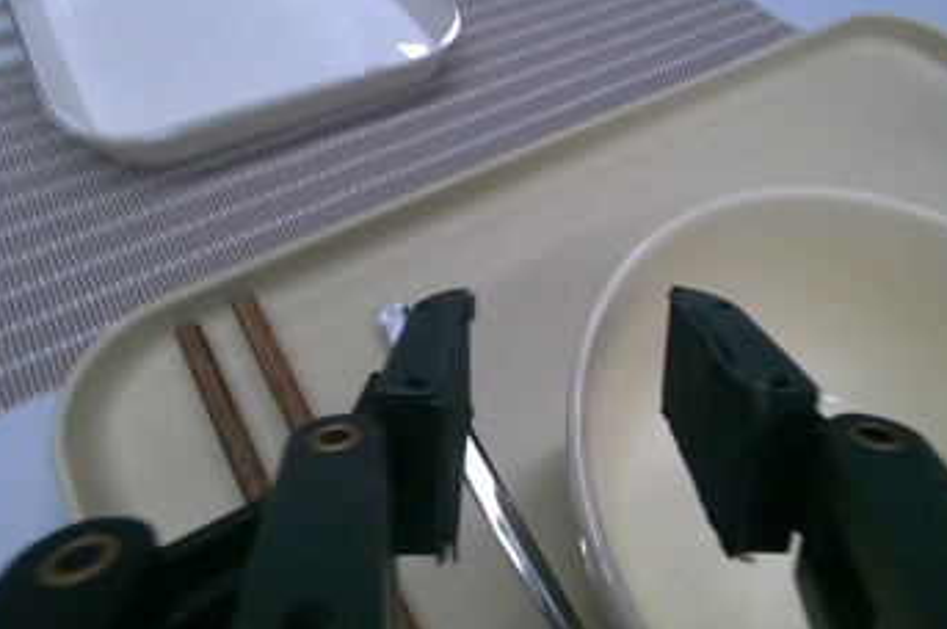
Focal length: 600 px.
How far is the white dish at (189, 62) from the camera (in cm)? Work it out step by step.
Real size ≈ 15.1 cm
Edge pixels: (34, 67), (437, 67)
Apparent size = 437 - 34 = 403 px
Distance = focal length · real size / apparent size = 600 · 15.1 / 403 = 22.5 cm
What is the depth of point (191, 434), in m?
0.155
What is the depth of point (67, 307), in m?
0.174
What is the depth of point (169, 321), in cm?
16.4
